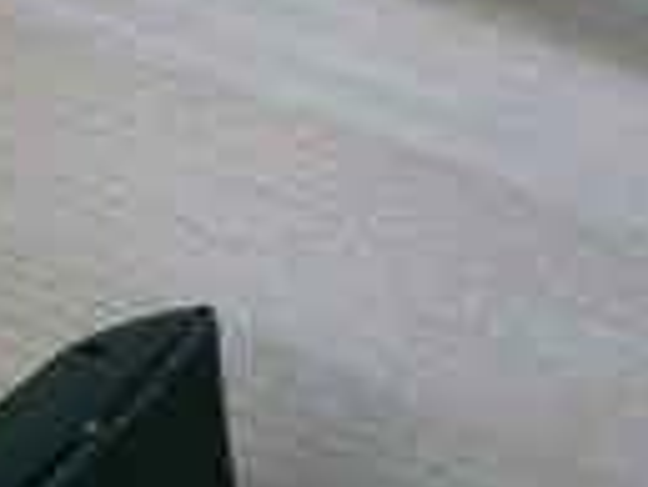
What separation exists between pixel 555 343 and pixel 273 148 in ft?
0.13

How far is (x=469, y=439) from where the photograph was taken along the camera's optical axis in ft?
0.34

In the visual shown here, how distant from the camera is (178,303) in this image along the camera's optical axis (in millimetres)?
119

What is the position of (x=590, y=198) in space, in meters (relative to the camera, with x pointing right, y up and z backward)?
(0.028, 0.005, -0.115)

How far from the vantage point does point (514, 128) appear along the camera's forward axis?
121 mm

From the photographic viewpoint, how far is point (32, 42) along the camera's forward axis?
0.14m

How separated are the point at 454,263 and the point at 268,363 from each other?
0.02 metres

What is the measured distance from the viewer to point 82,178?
0.426ft

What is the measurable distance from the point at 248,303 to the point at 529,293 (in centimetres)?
2.9

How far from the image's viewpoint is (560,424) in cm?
10.2

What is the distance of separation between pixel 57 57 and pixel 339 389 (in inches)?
2.23

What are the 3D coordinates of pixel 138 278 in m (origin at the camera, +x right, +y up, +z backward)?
(-0.018, -0.004, -0.121)

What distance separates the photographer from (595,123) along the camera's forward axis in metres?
0.12

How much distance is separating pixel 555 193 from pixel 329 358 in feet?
0.10

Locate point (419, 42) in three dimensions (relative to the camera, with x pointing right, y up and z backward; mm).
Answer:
(12, 24, -130)

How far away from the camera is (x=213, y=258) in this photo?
4.75 inches

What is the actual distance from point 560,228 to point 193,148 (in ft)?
0.14

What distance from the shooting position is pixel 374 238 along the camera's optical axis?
118mm
